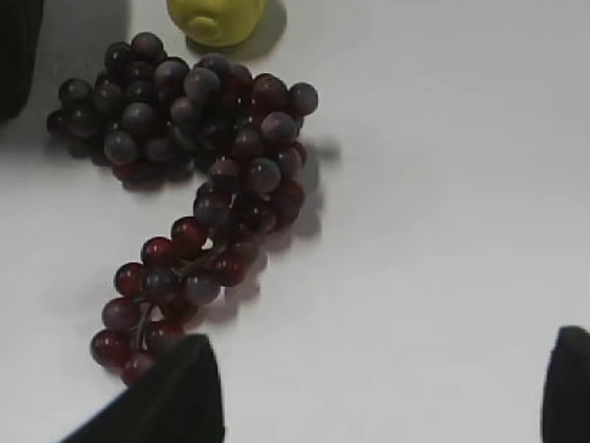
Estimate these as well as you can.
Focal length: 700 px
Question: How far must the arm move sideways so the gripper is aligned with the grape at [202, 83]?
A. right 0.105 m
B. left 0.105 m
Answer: B.

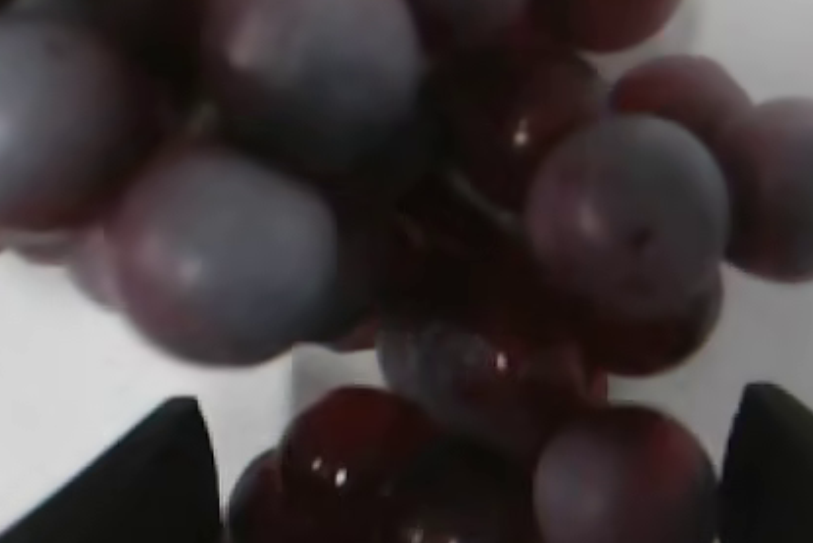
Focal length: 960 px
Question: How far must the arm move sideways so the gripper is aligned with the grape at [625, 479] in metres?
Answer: right 0.012 m

